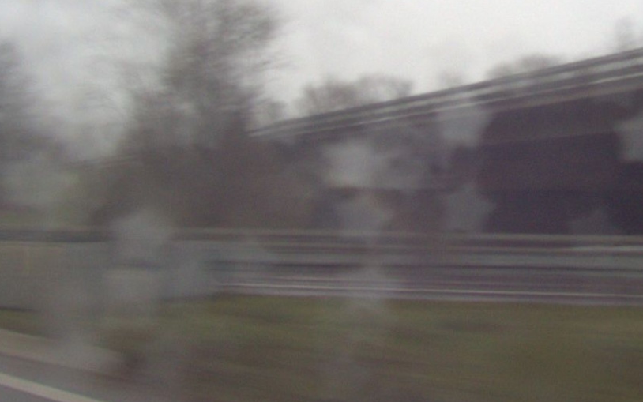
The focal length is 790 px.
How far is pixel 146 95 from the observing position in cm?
4469

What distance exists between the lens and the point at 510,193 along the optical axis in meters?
43.6

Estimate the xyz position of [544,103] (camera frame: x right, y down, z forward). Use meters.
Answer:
(9.94, -4.18, 34.00)

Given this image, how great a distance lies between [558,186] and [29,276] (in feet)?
124

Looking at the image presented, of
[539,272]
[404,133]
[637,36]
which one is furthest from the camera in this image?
[404,133]

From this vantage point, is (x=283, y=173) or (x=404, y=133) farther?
(x=283, y=173)

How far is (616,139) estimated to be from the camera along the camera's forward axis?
4440cm

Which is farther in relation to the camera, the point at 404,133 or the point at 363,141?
the point at 363,141

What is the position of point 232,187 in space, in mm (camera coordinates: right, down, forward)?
(-5022, -771, 46803)

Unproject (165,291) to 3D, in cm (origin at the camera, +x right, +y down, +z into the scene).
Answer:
(-202, 116, 1070)

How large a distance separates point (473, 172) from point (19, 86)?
1307 inches

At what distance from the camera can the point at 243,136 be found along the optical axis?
154 ft

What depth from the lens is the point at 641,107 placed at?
2956 centimetres

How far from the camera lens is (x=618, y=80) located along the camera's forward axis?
28.5m

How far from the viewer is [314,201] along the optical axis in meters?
45.1

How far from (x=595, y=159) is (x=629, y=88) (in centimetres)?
1587

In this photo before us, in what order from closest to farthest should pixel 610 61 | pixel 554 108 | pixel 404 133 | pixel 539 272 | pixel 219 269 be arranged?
pixel 539 272, pixel 219 269, pixel 610 61, pixel 554 108, pixel 404 133

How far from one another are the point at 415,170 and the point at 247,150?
9926 millimetres

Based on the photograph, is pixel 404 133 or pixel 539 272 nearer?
pixel 539 272

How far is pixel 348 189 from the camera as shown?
45.5 m

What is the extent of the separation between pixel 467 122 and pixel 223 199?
49.3ft

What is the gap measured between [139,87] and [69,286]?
3631 cm

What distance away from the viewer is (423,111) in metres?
39.3
